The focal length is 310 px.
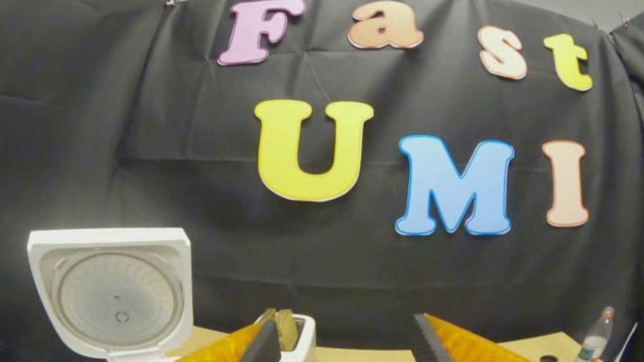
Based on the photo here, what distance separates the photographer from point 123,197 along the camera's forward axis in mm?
921

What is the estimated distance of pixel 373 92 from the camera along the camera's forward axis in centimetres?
87.3

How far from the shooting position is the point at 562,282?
71.9cm

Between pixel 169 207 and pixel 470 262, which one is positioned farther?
pixel 169 207

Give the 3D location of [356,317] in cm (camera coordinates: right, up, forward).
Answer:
(10.3, -47.4, 83.1)

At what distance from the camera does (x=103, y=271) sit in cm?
33.3

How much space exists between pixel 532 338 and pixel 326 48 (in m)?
1.280

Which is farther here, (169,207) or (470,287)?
(169,207)

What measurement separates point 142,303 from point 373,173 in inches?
27.04

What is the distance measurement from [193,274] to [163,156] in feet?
1.504

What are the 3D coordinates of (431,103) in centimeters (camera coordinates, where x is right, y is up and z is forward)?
(32.8, 27.1, 84.2)

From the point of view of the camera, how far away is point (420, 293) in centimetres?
80.5

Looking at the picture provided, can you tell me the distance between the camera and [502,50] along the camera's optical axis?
2.652ft

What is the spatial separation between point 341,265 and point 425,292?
0.273 meters

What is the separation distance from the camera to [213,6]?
983 millimetres

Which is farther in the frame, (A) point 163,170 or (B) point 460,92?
(A) point 163,170

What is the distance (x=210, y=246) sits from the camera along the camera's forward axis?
88.8cm
